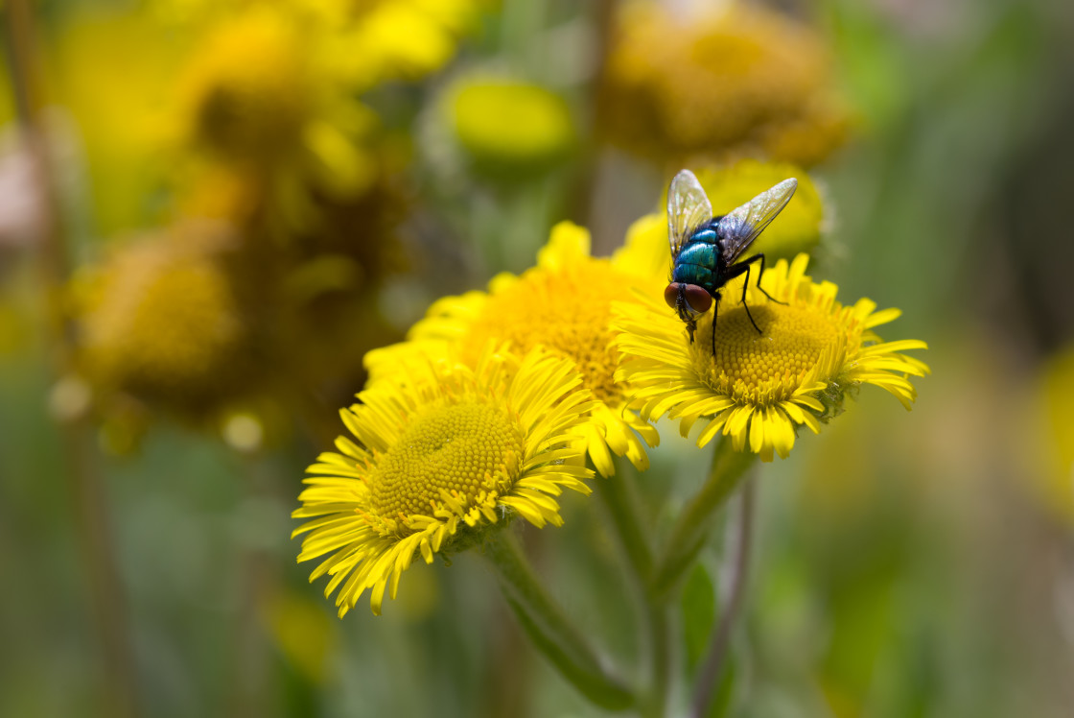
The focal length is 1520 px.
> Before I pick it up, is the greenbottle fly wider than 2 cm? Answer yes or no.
no
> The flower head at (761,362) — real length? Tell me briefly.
I make the flower head at (761,362) about 1.9 cm.
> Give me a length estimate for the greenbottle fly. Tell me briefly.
Approximately 1.2 cm.
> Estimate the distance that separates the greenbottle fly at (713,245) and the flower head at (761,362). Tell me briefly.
My estimate is 1.0 cm.
